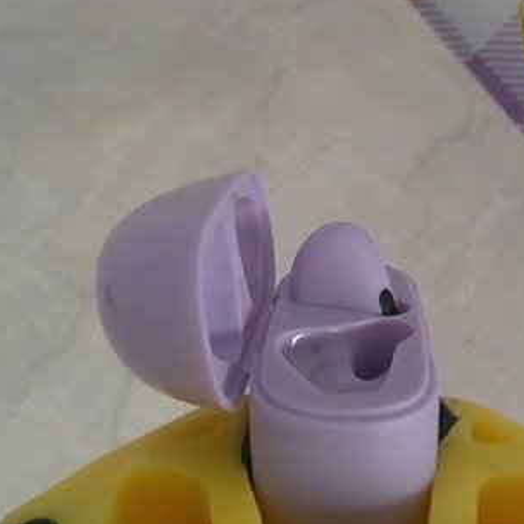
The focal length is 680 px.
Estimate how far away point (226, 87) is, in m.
0.453
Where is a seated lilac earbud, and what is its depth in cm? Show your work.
Location: (338, 273)
Opposite edges: (296, 258), (386, 272)
Size in pixels = sqrt((386 - 296)^2 + (272 - 258)^2) = 91 px
Physical size: about 1.2 cm
Depth = focal length * physical size / size in pixels = 680 * 1.2 / 91 = 9.0 cm
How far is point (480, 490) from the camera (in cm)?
6.6
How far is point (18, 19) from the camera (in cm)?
38.7
